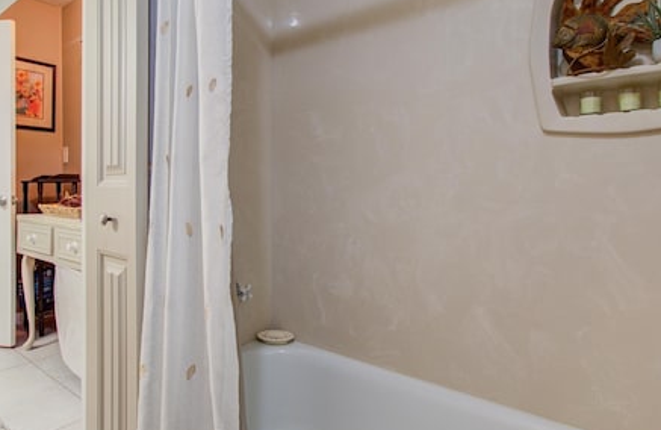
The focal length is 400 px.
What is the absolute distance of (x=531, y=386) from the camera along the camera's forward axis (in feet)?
4.31

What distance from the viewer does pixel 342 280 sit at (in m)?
1.63

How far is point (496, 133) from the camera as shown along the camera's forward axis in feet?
4.30

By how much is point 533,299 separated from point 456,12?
929 mm

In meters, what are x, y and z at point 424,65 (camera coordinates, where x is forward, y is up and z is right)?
(1.40, 0.52, 0.31)

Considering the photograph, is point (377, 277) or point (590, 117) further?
point (377, 277)

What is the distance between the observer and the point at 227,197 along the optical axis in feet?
2.90

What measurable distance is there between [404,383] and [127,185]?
3.72ft

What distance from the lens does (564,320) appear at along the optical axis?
126 cm

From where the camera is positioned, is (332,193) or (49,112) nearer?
(332,193)

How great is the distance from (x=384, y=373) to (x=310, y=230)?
600 mm

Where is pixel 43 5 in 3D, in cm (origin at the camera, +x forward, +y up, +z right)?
(291, 175, -240)

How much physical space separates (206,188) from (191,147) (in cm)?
13

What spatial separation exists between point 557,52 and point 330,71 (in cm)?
76

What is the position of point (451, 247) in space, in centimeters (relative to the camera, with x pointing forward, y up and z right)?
(141, -10, 39)

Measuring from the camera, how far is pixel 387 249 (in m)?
1.53

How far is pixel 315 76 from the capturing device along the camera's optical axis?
1640 millimetres

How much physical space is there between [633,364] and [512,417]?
347mm

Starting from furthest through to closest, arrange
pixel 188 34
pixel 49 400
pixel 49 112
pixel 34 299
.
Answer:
pixel 49 112 > pixel 34 299 > pixel 49 400 > pixel 188 34

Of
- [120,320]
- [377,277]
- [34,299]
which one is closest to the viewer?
[120,320]

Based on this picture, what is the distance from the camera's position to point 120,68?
1058 mm

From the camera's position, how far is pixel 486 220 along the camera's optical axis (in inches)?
53.2

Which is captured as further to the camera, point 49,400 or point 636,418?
point 49,400
